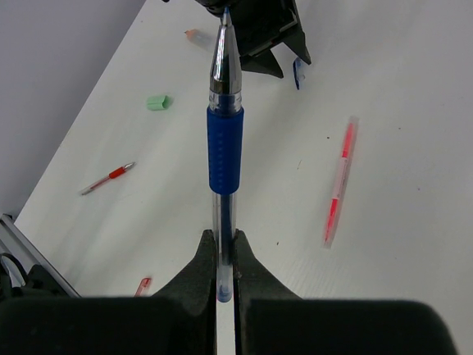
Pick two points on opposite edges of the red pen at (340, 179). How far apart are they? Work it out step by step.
Real span: about 15.4 cm
Opposite edges: (326, 247), (354, 117)
Span in the image = sqrt((354 - 326)^2 + (247 - 117)^2) = 133 px
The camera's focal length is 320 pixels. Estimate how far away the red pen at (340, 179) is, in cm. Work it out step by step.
Depth = focal length * real span / span in the image = 320 * 15.4 / 133 = 37.1 cm
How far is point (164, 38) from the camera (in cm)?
61.7
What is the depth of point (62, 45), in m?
0.67
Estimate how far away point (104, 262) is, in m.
0.49
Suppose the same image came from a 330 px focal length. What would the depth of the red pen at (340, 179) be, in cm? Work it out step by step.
Depth = focal length * real span / span in the image = 330 * 15.4 / 133 = 38.2 cm
